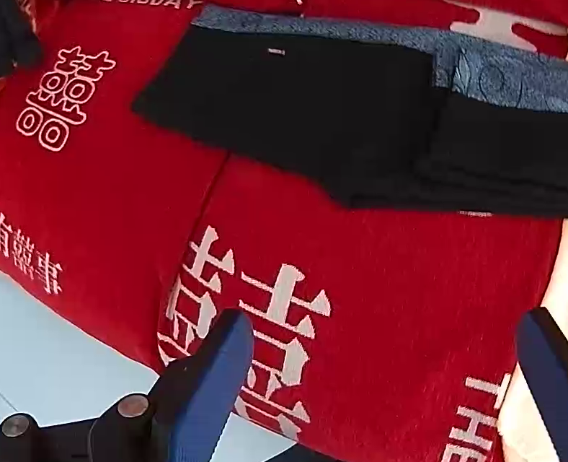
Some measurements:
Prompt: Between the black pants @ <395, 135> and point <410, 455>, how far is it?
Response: 29.9 centimetres

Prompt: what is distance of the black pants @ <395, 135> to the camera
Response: 39.4 centimetres

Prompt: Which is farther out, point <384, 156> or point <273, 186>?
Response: point <273, 186>

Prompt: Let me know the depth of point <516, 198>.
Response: 35.0 centimetres

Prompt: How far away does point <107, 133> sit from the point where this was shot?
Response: 54.4 centimetres

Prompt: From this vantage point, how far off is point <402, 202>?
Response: 39.4 centimetres

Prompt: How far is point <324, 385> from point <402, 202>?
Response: 18.6 centimetres

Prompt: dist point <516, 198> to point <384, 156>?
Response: 12.5 centimetres

